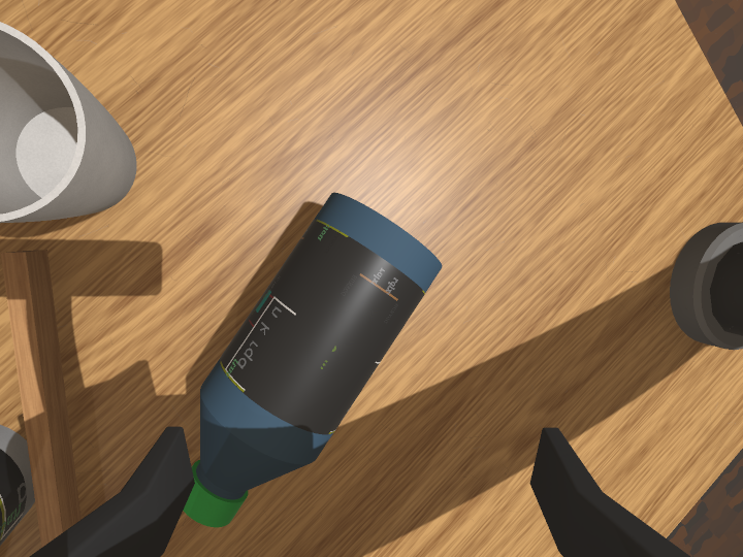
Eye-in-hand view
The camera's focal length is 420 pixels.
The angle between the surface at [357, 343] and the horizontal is 16 degrees.
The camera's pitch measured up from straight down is 16 degrees.
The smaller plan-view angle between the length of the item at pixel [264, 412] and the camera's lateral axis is 55 degrees.
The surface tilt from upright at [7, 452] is 1 degree.
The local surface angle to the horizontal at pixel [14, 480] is 90 degrees.
